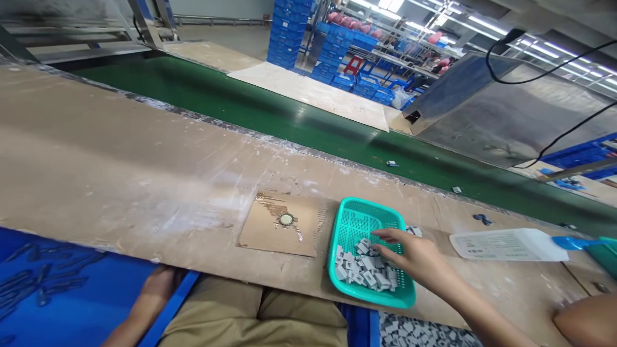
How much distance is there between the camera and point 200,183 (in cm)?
32.1

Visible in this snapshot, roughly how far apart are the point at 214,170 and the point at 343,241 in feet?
1.161

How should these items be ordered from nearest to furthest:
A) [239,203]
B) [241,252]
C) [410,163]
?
[241,252] → [239,203] → [410,163]

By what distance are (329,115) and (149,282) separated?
854mm

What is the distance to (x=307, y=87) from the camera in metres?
0.830

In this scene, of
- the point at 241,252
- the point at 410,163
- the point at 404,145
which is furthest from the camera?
the point at 404,145

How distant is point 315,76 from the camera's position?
262.9 centimetres

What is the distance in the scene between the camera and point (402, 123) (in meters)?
0.940

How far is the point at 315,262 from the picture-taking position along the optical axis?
0.971ft

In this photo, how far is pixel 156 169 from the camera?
0.308 metres

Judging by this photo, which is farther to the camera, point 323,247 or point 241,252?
point 323,247

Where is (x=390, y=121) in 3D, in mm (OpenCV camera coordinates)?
(447, -383, 898)

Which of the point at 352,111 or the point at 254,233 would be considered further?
the point at 352,111

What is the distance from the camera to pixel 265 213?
1.036ft

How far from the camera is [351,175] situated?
1.586 feet

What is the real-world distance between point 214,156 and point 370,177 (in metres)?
0.449

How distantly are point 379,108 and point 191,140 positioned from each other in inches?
40.87

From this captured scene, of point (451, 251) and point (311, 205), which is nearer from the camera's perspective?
point (311, 205)

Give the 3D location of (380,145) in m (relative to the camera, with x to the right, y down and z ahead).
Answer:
(0.296, -0.154, 0.669)

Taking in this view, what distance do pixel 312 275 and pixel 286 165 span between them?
0.314 meters

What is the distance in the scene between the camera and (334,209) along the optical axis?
372mm

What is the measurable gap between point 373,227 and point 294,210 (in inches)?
7.87

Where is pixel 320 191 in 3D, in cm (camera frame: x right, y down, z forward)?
(2.8, 6.1, 40.5)
